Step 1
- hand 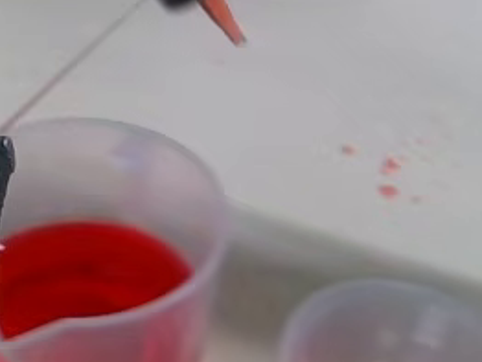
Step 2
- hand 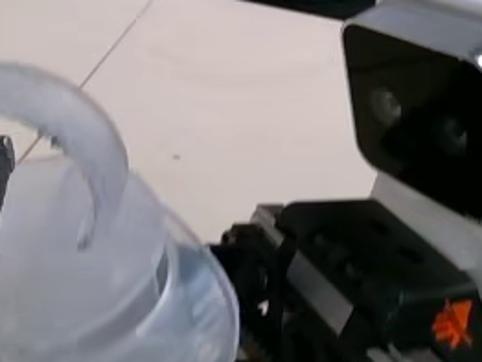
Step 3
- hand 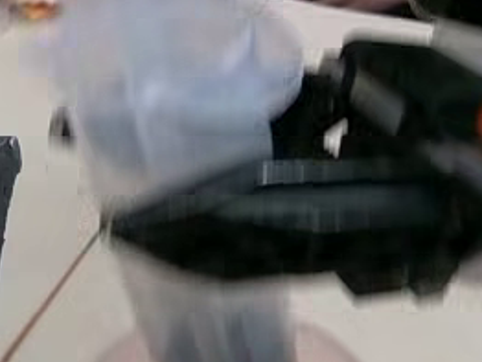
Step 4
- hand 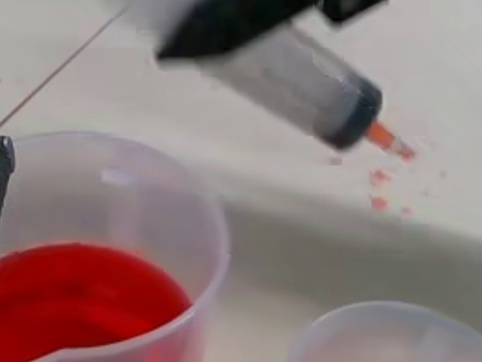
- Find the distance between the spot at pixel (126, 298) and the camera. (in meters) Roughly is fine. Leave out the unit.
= 0.26
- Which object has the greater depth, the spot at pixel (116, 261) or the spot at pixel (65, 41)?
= spot at pixel (65, 41)
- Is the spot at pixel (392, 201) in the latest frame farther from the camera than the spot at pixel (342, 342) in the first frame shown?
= Yes.
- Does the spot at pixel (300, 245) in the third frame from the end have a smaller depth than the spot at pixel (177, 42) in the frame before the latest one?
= No.
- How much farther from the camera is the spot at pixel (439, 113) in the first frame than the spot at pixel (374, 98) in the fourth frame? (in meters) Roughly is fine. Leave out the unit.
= 0.19
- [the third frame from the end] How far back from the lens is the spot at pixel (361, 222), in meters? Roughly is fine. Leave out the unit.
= 0.17
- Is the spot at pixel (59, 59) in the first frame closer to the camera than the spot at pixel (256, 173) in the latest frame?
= No.
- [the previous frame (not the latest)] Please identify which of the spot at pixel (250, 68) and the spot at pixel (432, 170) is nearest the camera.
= spot at pixel (250, 68)
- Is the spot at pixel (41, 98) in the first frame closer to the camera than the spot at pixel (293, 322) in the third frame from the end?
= No.
